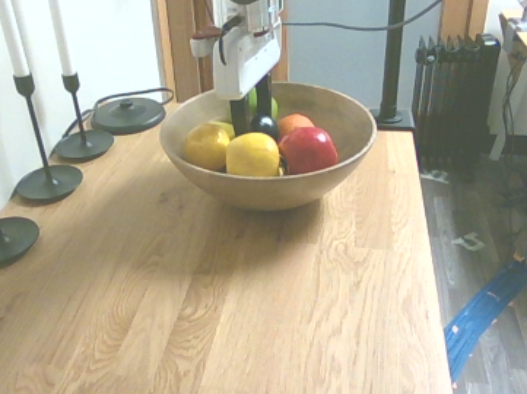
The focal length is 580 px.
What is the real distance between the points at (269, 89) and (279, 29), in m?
0.090
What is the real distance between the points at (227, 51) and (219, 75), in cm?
3.1
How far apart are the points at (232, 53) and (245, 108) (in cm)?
9.3
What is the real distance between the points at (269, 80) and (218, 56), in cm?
16.2
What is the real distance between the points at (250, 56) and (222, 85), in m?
0.067
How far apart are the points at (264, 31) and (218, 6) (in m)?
0.071
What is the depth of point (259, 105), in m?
0.879
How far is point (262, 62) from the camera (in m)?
0.801
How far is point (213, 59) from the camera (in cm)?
72.1
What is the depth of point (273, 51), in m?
0.847
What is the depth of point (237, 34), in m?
0.734
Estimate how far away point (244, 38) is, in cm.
73.1
